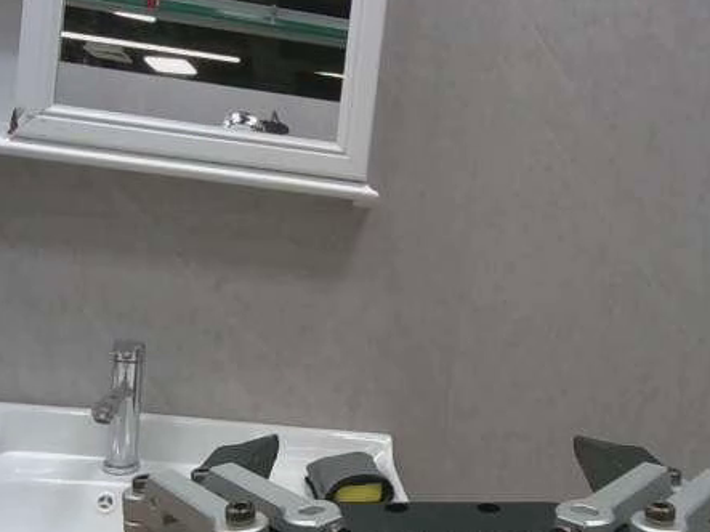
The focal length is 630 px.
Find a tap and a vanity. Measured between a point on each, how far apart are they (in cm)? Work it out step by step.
Tap: at (124, 460), depth ≈ 91.2 cm
Vanity: at (177, 47), depth ≈ 88.5 cm
Offset in the image plane ≈ 60.2 cm
Depth offset = 91.2 − 88.5 = 2.7 cm
Straight-line distance = √(offset in the image plane² + depth offset²) = √(60.2² + 2.7²) = 60.3 cm
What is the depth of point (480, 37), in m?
1.016
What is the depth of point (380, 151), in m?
1.007
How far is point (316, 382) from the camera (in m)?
1.021
